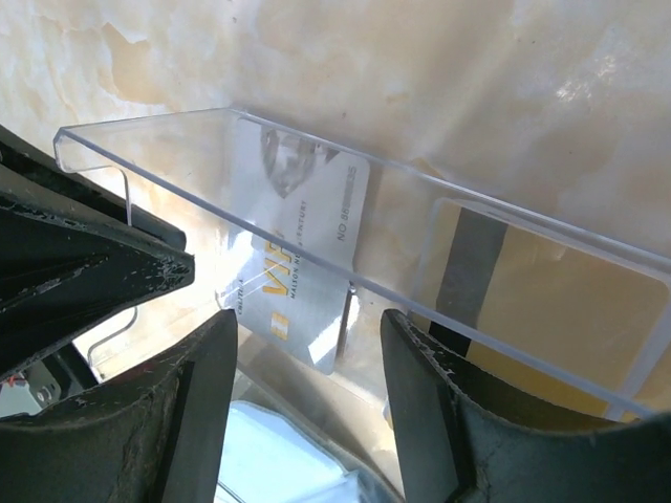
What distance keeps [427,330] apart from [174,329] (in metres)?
0.154

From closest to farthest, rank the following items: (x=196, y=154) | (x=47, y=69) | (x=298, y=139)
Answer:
(x=298, y=139) → (x=196, y=154) → (x=47, y=69)

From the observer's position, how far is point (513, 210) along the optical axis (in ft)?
0.401

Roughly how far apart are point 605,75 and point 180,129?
147mm

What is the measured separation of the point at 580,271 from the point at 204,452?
10.3cm

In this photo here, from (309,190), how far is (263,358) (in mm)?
90

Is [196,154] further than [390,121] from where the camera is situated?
Yes

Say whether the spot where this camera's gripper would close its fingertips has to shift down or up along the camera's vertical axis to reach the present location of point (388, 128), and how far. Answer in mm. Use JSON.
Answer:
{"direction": "up", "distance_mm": 58}

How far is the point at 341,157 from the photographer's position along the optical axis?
5.77 inches

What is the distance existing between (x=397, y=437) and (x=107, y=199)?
119mm

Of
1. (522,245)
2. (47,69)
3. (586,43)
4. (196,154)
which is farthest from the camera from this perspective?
(47,69)

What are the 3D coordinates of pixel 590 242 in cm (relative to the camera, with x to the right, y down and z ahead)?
(6.4, -0.2, 11.5)

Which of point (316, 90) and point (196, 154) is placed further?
point (196, 154)

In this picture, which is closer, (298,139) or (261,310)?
(298,139)

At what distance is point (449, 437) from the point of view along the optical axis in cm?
7.7

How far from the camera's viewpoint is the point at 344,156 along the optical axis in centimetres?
14.6

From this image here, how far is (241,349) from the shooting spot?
216 mm

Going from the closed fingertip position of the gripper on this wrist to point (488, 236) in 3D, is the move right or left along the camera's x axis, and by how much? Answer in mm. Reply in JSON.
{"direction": "right", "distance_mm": 51}

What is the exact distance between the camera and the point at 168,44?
0.172 m

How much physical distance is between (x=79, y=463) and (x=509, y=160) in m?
0.112

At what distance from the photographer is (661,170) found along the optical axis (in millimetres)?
101

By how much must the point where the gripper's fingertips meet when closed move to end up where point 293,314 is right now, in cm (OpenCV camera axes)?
(-0.9, 0.4, 3.1)

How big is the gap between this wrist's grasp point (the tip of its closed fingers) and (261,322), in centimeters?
5.0

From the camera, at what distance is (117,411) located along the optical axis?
0.217 feet

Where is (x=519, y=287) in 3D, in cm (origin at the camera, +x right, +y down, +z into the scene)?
(5.2, 1.0, 12.9)

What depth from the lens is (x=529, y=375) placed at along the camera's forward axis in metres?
0.132

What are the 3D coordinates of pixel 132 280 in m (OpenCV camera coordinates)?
(-0.069, 0.010, 0.151)
